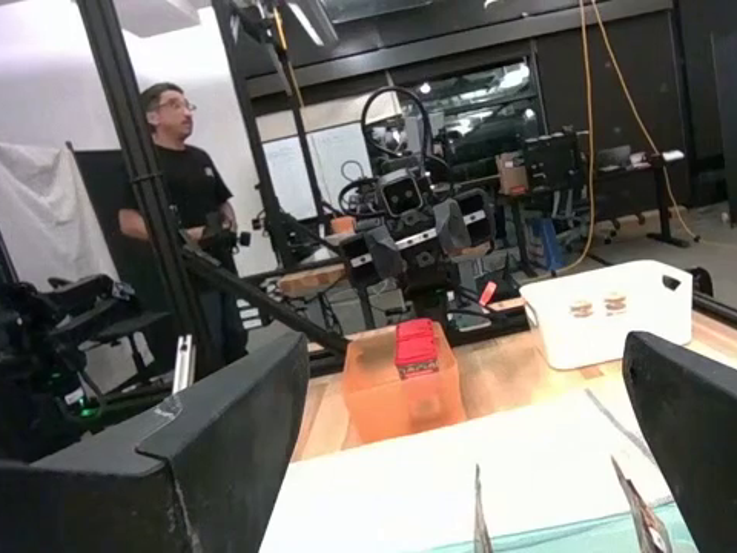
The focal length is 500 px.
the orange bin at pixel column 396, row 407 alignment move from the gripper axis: left: 1.9 inches, down: 10.2 inches
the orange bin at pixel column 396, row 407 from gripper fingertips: 17.1 inches
